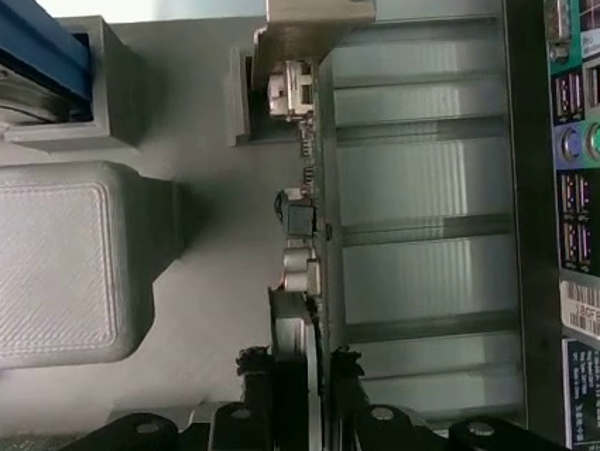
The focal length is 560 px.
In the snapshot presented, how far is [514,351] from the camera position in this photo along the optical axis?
233 millimetres

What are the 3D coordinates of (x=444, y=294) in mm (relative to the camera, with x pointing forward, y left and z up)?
(230, -58, -28)

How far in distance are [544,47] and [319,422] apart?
6.31 inches

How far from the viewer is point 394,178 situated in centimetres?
22.5

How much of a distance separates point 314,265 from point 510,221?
0.111 meters

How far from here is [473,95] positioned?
0.736 ft

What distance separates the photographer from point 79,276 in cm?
7.4

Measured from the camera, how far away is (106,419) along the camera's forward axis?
0.707ft

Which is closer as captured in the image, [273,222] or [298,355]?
[298,355]

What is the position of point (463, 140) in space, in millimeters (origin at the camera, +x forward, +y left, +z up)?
(225, -65, 34)

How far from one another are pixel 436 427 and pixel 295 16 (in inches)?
7.18

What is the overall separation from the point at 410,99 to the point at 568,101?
0.056 m

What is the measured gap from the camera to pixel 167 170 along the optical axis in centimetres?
21.2

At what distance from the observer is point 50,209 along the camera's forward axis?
2.88 inches

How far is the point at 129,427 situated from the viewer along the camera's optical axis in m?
0.102

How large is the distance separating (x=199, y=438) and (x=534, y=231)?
0.158 m

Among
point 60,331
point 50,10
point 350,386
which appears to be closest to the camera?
point 60,331

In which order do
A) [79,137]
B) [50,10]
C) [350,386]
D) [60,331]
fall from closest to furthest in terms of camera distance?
[60,331] < [350,386] < [79,137] < [50,10]

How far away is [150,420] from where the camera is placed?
10.5 cm

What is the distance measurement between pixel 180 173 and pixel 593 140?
14.6 centimetres

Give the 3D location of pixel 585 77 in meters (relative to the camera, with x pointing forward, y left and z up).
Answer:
(0.191, -0.096, 0.050)

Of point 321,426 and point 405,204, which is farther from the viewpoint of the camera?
point 405,204

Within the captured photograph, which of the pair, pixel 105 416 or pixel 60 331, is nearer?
pixel 60 331
